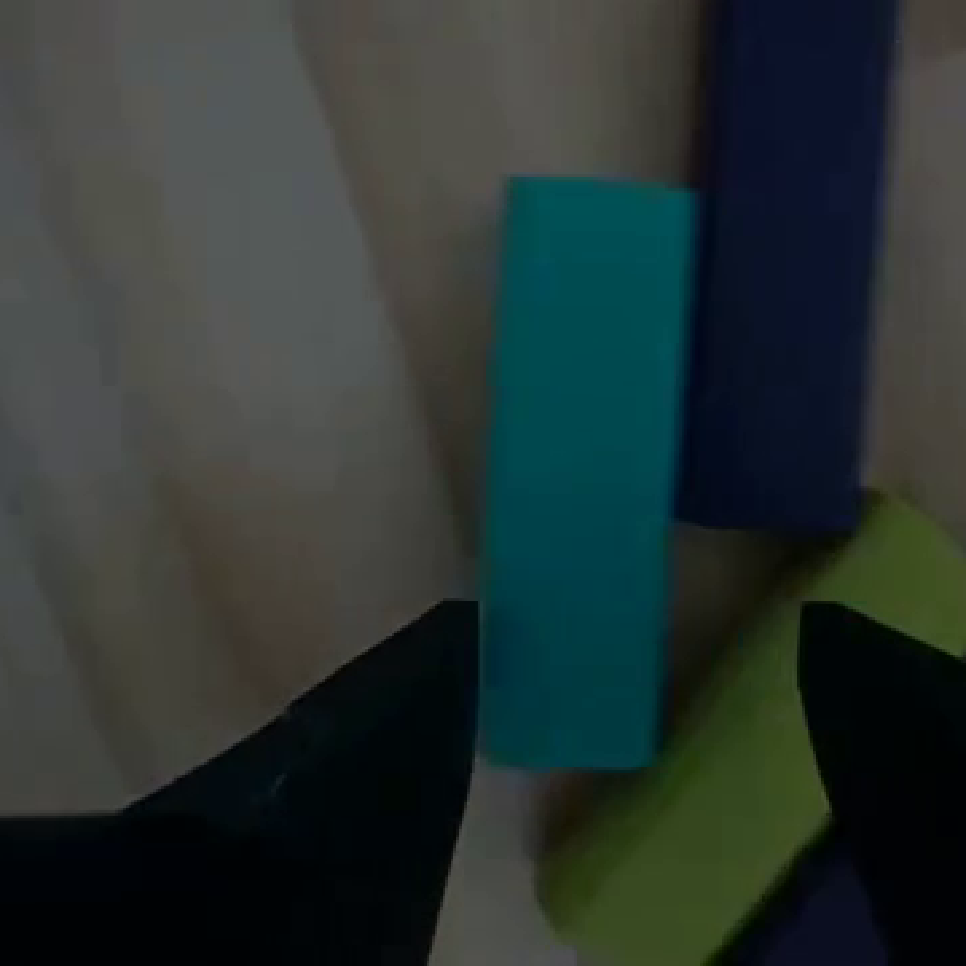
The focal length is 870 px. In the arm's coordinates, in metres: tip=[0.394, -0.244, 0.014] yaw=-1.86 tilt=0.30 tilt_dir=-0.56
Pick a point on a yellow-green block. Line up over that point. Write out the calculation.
Yellow-green block: at (749, 725)
Spot straight below the gripper: (633, 629)
Offset right in the image ≈ 0.017 m
Offset up in the image ≈ -0.015 m
Image right, in the arm's axes = (cos(yaw), sin(yaw)) = (cos(-1.86), sin(-1.86)) = (-0.285, -0.958)
Image up, in the arm's axes = (-sin(yaw), cos(yaw)) = (0.958, -0.285)
Move = offset right × image right + offset up × image up = 0.017 × (-0.285, -0.958) + (-0.015) × (0.958, -0.285) = (-0.019, -0.012) m
New position = tip + move = (0.394, -0.244) + (-0.019, -0.012) = (0.375, -0.256) m
Length of the move = √((-0.019)² + (-0.012)²) = 0.022 m
Lined up already (within 0.02 m)? 0.022 ≥ 0.02, so no
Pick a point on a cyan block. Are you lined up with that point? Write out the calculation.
Cyan block: at (586, 460)
Spot straight below the gripper: (633, 629)
Offset right in the image ≈ -0.007 m
Offset up in the image ≈ 0.022 m
Image right, in the arm's axes = (cos(yaw), sin(yaw)) = (cos(-1.86), sin(-1.86)) = (-0.285, -0.958)
Image up, in the arm's axes = (-sin(yaw), cos(yaw)) = (0.958, -0.285)
Move = offset right × image right + offset up × image up = -0.007 × (-0.285, -0.958) + 0.022 × (0.958, -0.285) = (0.023, 0.000) m
New position = tip + move = (0.394, -0.244) + (0.023, 0.000) = (0.417, -0.244) m
Length of the move = √(0.023² + 0.000²) = 0.023 m
Lined up (within 0.02 m)? 0.023 ≥ 0.02, so no
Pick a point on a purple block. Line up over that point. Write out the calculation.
Purple block: at (782, 269)
Spot straight below the gripper: (633, 629)
Offset right in the image ≈ 0.020 m
Offset up in the image ≈ 0.047 m
Image right, in the arm's axes = (cos(yaw), sin(yaw)) = (cos(-1.86), sin(-1.86)) = (-0.285, -0.958)
Image up, in the arm's axes = (-sin(yaw), cos(yaw)) = (0.958, -0.285)
Move = offset right × image right + offset up × image up = 0.020 × (-0.285, -0.958) + 0.047 × (0.958, -0.285) = (0.039, -0.033) m
New position = tip + move = (0.394, -0.244) + (0.039, -0.033) = (0.433, -0.277) m
Length of the move = √(0.039² + (-0.033)²) = 0.051 m
Lined up already (within 0.02 m)? 0.051 ≥ 0.02, so no
